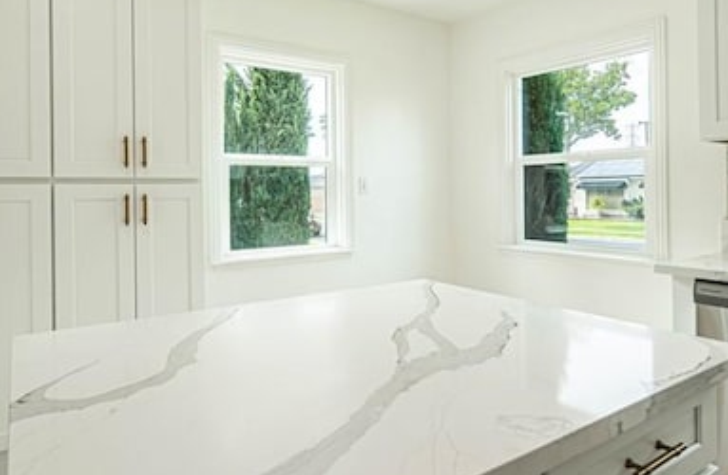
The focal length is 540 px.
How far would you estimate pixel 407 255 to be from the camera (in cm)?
396

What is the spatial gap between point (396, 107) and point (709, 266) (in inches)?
87.9

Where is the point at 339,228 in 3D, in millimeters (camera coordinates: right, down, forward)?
(-171, -69, 3662)

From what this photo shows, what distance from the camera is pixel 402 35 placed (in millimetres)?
3818

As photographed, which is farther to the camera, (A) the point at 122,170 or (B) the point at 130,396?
(A) the point at 122,170

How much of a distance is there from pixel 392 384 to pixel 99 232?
1918 mm

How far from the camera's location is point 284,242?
3473 mm

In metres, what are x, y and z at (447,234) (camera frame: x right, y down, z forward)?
(0.63, -0.04, 4.20)

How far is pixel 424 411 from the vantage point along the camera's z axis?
0.85m

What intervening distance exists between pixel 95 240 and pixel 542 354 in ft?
6.63

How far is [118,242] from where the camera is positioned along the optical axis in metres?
2.46

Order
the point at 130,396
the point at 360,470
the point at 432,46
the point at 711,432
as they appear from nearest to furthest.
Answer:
the point at 360,470
the point at 130,396
the point at 711,432
the point at 432,46

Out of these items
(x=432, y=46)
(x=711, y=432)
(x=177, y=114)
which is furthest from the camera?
(x=432, y=46)

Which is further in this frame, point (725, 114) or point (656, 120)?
point (656, 120)

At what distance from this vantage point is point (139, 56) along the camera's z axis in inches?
96.3

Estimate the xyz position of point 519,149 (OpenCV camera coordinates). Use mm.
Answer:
(1071, -622, 3756)

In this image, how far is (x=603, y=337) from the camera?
1.22 meters

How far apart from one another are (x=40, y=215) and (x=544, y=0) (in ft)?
10.2

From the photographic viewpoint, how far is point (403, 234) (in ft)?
12.9

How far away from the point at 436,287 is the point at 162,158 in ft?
5.01

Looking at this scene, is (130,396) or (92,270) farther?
(92,270)

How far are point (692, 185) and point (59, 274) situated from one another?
120 inches

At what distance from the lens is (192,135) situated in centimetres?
264
